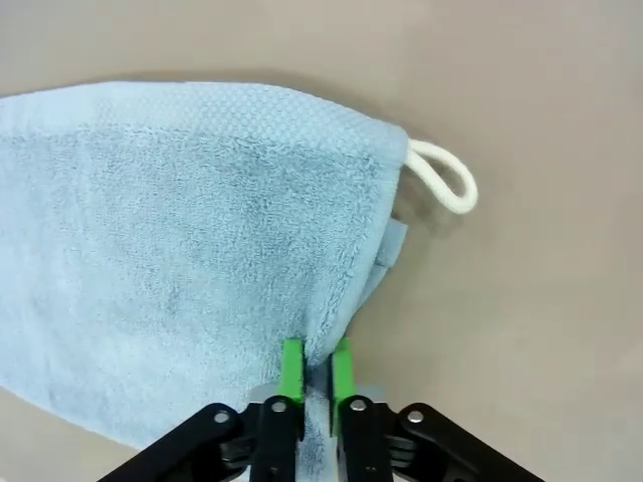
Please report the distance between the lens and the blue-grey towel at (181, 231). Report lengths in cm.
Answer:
~13.6 cm.
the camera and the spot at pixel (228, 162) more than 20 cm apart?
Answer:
No.
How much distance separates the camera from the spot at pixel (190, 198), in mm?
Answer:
~132 mm.
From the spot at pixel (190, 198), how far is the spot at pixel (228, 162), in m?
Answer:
~0.021 m.
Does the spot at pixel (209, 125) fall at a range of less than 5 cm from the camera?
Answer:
No.
